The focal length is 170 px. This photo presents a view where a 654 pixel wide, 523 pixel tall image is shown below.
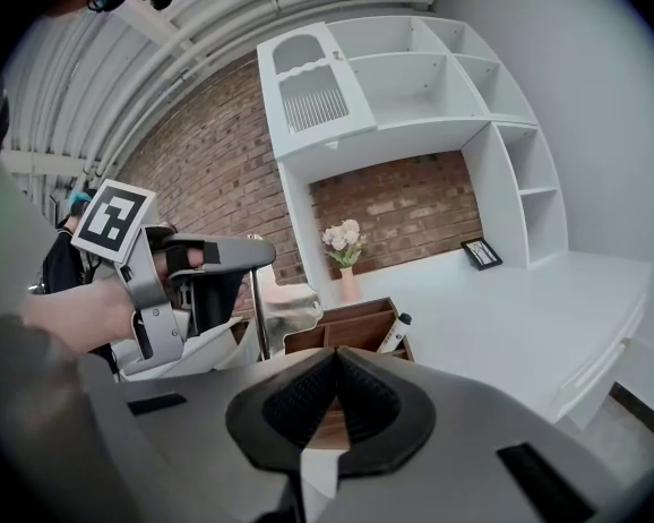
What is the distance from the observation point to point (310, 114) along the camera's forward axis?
0.410 metres

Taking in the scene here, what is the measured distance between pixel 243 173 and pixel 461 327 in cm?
108.2

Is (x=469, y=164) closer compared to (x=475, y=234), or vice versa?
(x=469, y=164)

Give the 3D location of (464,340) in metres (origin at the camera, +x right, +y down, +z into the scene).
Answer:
(0.257, 0.149, 0.248)

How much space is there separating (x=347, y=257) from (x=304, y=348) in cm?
40.6

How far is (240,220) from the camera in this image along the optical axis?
33.29 inches

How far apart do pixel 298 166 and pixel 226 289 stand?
491 mm

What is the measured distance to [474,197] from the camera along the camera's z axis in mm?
613

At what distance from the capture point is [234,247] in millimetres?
151

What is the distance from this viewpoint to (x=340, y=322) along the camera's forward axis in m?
0.225

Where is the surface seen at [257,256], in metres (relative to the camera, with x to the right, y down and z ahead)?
(-0.071, -0.005, 0.168)

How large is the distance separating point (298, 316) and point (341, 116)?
0.520m

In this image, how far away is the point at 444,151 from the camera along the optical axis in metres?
0.562

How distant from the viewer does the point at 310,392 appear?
0.254 feet

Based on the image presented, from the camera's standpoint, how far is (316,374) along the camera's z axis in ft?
0.270

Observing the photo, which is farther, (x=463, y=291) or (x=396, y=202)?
(x=396, y=202)

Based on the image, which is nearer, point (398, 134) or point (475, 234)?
point (398, 134)

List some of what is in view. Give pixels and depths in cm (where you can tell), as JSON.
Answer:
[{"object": "black cap", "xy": [405, 317], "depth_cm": 16.3}, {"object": "container", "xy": [346, 319]}]
